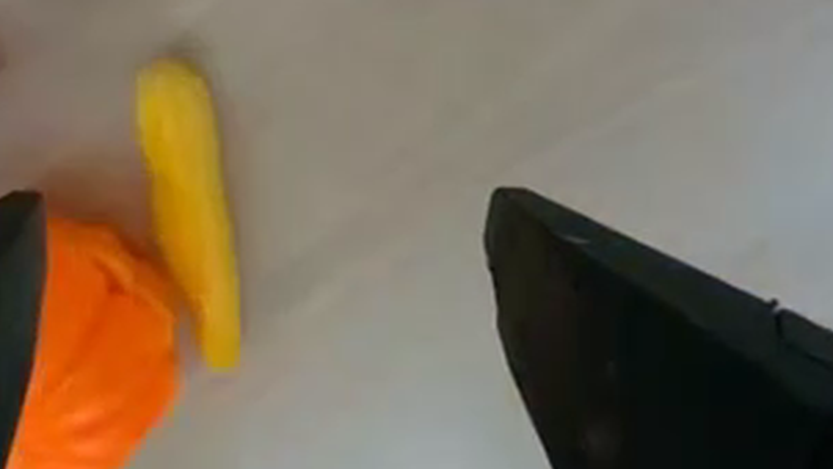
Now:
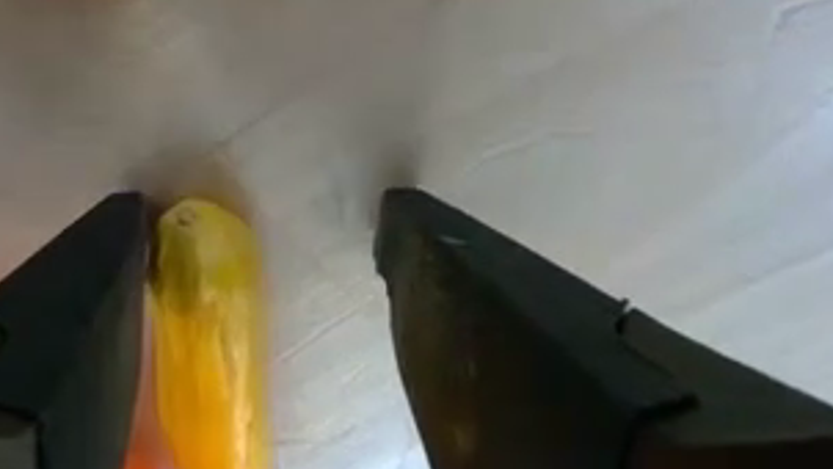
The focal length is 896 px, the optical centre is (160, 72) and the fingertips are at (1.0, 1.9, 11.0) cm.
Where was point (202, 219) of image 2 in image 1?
[170, 75]
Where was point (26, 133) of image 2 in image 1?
[76, 18]
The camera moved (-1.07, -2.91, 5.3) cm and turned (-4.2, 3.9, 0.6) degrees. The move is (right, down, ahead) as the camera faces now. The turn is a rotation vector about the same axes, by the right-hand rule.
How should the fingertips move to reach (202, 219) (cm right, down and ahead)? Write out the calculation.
Match in image 1: (170, 75)
Lens distortion: small
Without the rotation = (170, 75) rotated by (4.2, -3.9, -0.6) degrees = (109, 9)
Parallax in y = 9 - 219 = -210 px
Pixels from centre = 9 - 72 = -63 px
Depth = (focal length · move down - pixels from centre · move ahead) / parallax = (896 · (-2.91) - (-63) · 5.3) / (-210) = (-2607.36 - (-333.9)) / (-210) = -2273.46 / (-210) = 10.8 cm
Right of the camera = (x - centre x) · depth / focal length = (202 - 160) · 10.8 / 896 = 0.5 cm
Down from the camera = (y - centre y) · depth / focal length = (219 - 72) · 10.8 / 896 = 1.8 cm
From the fingertips = (right, down, depth) - fingertips = (0.5, 1.8, 10.8) - (1.0, 1.9, 11.0) = (-0.5, -0.1, -0.2) cm
Is that point where the fingertips would close? yes
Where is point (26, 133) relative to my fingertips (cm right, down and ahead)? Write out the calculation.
Match in image 1: (76, 18)
Lens distortion: small
Without the rotation = (76, 18) rotated by (4.2, -3.9, -0.6) degrees = (12, -48)
Parallax in y = -48 - 133 = -181 px
Pixels from centre = -48 - 72 = -120 px
Depth = (focal length · move down - pixels from centre · move ahead) / parallax = (896 · (-2.91) - (-120) · 5.3) / (-181) = (-2607.36 - (-636)) / (-181) = -1971.36 / (-181) = 10.9 cm
Right of the camera = (x - centre x) · depth / focal length = (26 - 160) · 10.9 / 896 = -1.6 cm
Down from the camera = (y - centre y) · depth / focal length = (133 - 72) · 10.9 / 896 = 0.7 cm
From the fingertips = (right, down, depth) - fingertips = (-1.6, 0.7, 10.9) - (1.0, 1.9, 11.0) = (-2.6, -1.2, -0.1) cm
Is that point where the fingertips would close? maybe
